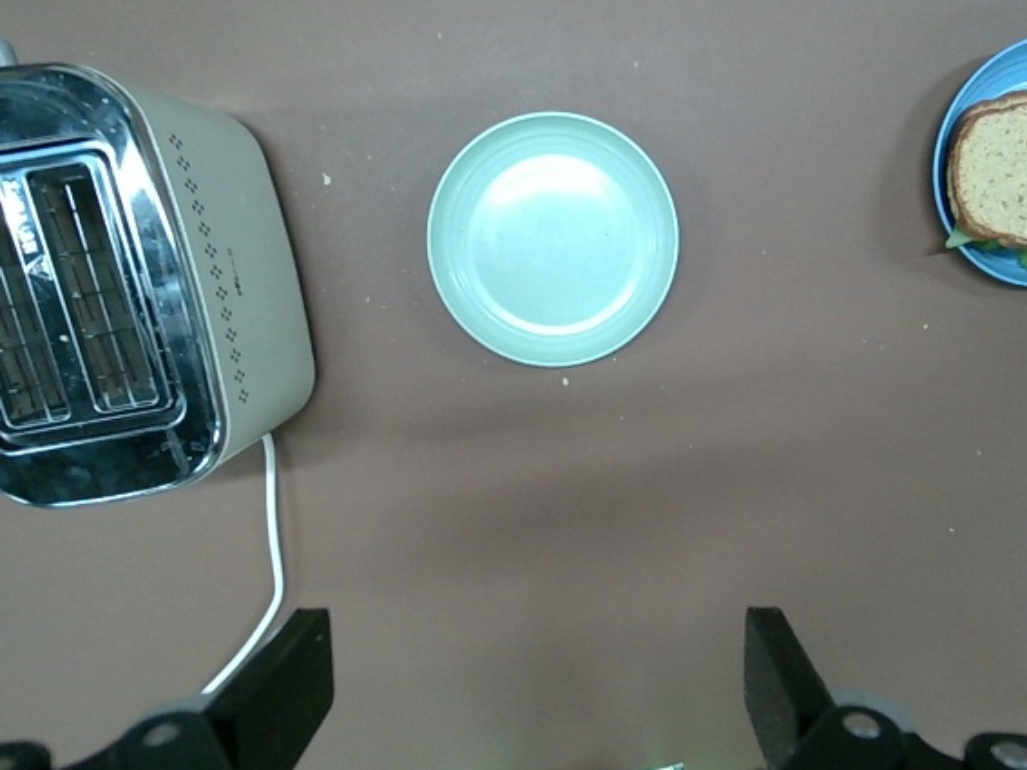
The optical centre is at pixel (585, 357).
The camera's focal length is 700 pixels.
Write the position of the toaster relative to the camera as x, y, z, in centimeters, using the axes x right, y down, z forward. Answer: (-24.6, -1.2, 39.8)
